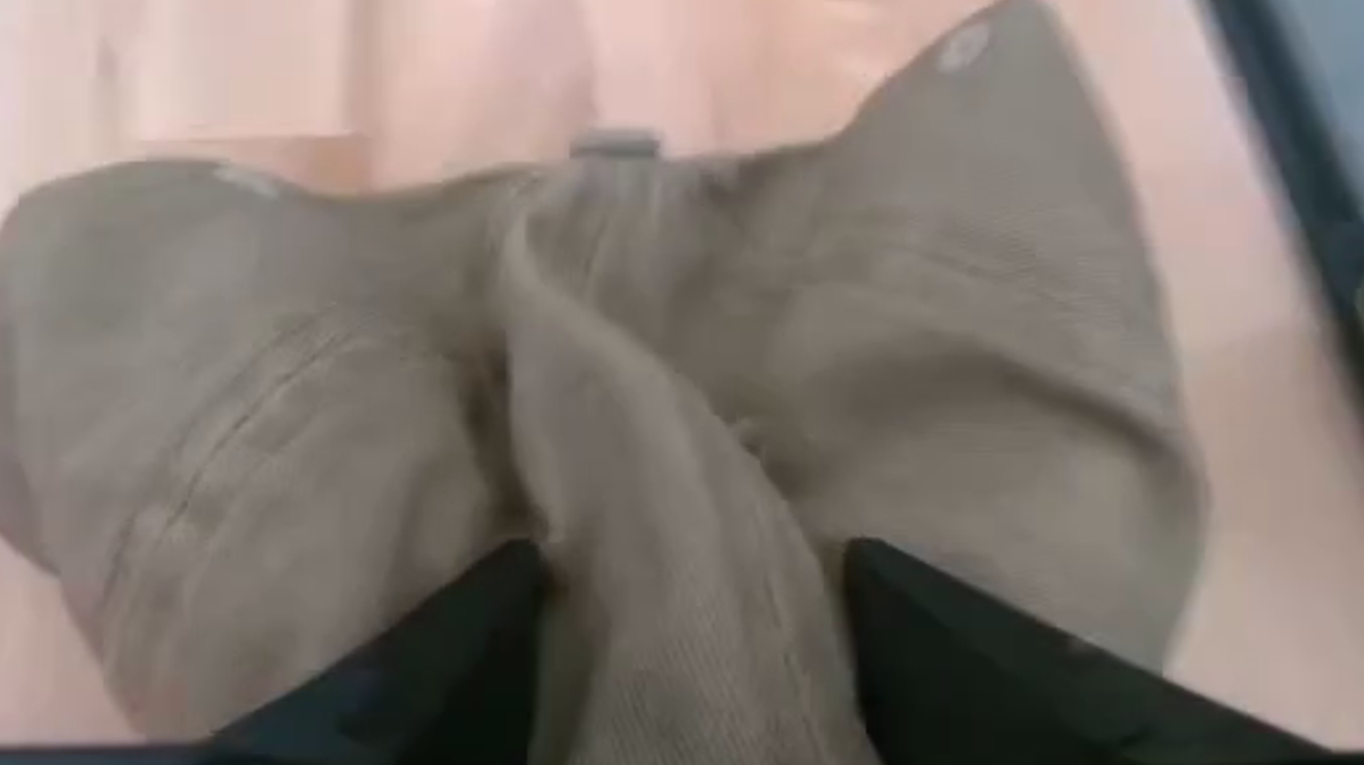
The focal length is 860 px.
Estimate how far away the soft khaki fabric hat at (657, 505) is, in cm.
10.8
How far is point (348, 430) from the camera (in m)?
0.104
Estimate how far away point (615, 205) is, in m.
0.133
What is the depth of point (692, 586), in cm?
9.2
